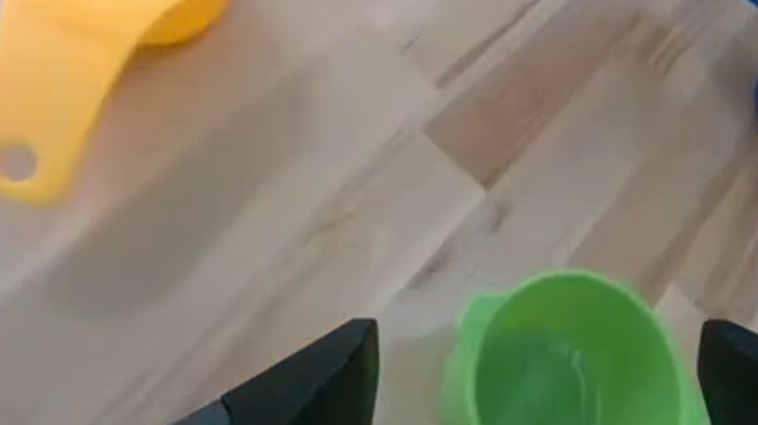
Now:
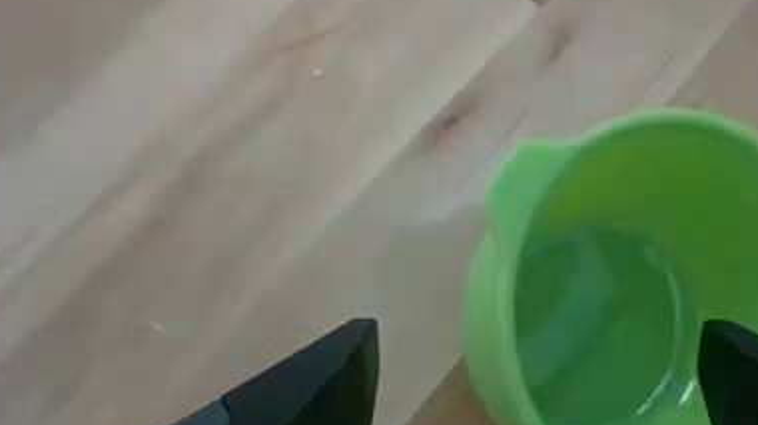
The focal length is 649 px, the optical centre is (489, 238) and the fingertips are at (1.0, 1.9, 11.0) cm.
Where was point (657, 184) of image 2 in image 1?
[563, 313]
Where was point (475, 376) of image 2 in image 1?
out of view
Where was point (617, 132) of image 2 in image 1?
[537, 283]
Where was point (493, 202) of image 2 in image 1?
[463, 331]
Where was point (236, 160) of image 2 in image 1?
[294, 302]
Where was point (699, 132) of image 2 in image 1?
[583, 286]
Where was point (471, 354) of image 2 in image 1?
[448, 423]
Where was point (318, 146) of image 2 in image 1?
[345, 290]
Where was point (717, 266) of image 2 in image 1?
[605, 364]
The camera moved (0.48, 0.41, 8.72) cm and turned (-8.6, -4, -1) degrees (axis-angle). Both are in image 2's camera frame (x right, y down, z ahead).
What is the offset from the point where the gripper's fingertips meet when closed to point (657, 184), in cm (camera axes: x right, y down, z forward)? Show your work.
In image 1: (563, 313)
Lens distortion: small
Without the rotation = (563, 313) rotated by (8.6, 4, 1) degrees = (608, 217)
Shift in x = 608 − 657 = -49 px
Pixels from centre = 608 − 489 = 119 px
Depth = (focal length × move right − pixels from centre × move ahead) / shift = (649 × 0.48 − 119 × 8.72) / (-49) = (311.52 − 1037.68) / (-49) = -726.16 / (-49) = 14.8 cm
Right of the camera = (x − centre x) × depth / focal length = (657 − 489) × 14.8 / 649 = 3.8 cm
Down from the camera = (y − centre y) × depth / focal length = (184 − 238) × 14.8 / 649 = -1.2 cm
From the fingertips = (right, down, depth) − fingertips = (3.8, -1.2, 14.8) − (1.0, 1.9, 11.0) = (2.8, -3.1, 3.8) cm
Between the fingers? no
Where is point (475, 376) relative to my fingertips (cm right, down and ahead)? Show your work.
In image 1: out of view, so can't triangulate
Estimated depth ≈ 14.6 cm
Right of the camera = (x − centre x) × depth / focal length = (475 − 489) × 14.6 / 649 = -0.3 cm
Down from the camera = (y − centre y) × depth / focal length = (376 − 238) × 14.6 / 649 = 3.1 cm
From the fingertips = (right, down, depth) − fingertips = (-0.3, 3.1, 14.6) − (1.0, 1.9, 11.0) = (-1.3, 1.2, 3.6) cm
Between the fingers? no
